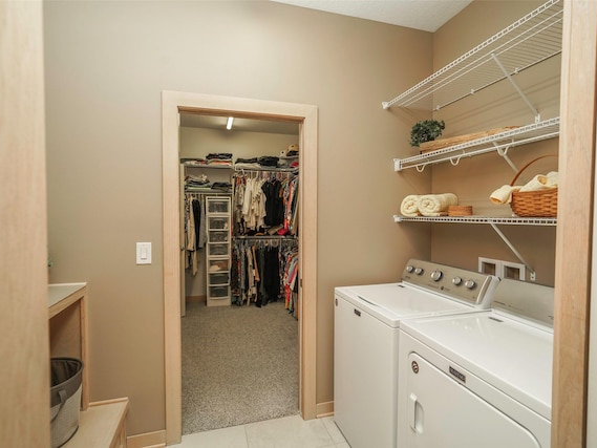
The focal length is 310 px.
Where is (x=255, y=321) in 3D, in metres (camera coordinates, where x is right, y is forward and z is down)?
(-0.55, 3.96, 1.25)

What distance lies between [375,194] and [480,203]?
0.65 m

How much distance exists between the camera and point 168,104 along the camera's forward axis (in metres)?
1.77

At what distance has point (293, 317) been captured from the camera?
161 inches

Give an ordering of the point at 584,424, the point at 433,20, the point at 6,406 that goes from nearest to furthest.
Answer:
the point at 6,406
the point at 584,424
the point at 433,20

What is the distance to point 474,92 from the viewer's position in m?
1.95

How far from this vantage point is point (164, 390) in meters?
1.83

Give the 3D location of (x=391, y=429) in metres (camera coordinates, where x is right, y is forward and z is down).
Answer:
(0.42, 1.39, 0.93)

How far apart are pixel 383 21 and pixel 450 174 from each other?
1.17 meters

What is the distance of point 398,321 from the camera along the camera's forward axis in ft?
4.53

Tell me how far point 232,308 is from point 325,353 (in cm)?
267

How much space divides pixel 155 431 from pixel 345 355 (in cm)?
120

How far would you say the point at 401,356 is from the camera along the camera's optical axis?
135 centimetres

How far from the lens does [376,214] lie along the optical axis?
7.17 ft

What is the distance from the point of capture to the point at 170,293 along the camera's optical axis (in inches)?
71.4

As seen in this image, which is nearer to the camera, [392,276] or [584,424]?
[584,424]

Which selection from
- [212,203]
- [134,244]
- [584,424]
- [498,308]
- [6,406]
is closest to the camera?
[6,406]

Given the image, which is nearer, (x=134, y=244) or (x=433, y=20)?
(x=134, y=244)

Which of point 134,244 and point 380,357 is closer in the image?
point 380,357

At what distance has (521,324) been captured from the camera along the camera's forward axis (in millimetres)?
1338

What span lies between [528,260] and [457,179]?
70cm

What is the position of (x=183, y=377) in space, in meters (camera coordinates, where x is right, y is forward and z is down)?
(-0.97, 2.61, 1.29)

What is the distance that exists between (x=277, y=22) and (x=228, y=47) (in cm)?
37
